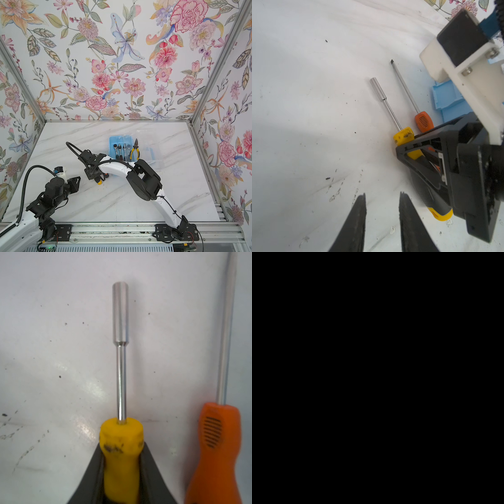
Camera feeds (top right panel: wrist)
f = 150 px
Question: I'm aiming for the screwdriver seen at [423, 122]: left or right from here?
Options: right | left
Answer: right

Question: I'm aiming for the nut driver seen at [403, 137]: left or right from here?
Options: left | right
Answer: right

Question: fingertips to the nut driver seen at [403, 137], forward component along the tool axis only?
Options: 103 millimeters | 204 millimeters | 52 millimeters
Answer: 103 millimeters

